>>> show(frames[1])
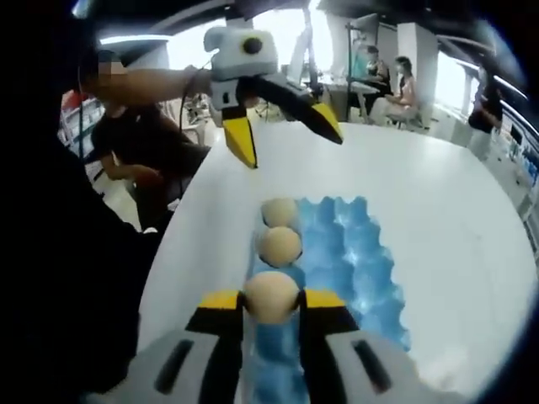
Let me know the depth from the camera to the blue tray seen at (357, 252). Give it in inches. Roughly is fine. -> Approximately 7 inches
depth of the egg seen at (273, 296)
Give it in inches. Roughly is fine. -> Approximately 4 inches
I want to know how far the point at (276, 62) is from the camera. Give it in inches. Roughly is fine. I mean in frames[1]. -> Approximately 6 inches
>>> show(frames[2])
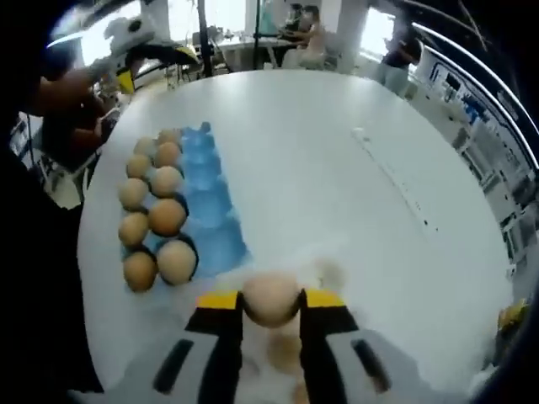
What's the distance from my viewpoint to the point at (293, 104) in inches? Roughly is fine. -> Approximately 14 inches
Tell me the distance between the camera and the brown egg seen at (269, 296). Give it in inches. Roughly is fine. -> Approximately 4 inches
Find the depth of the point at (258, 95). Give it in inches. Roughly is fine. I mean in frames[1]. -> Approximately 7 inches
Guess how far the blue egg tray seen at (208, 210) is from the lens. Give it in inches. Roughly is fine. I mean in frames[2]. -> Approximately 7 inches
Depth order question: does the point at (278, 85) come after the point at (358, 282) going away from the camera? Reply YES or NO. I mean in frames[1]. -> YES
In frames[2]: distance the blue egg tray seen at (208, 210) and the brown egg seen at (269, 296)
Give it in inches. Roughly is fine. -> Approximately 5 inches
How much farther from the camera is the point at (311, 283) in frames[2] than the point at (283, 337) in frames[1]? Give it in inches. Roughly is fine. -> 1 inch
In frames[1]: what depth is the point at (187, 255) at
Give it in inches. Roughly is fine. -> Approximately 8 inches
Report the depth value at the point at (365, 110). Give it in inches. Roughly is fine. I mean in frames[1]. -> Approximately 64 inches
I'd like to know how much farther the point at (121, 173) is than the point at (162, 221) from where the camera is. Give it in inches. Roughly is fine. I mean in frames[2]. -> Approximately 3 inches
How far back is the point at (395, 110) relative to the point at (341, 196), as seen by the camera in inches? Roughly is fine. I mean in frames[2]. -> Approximately 9 inches
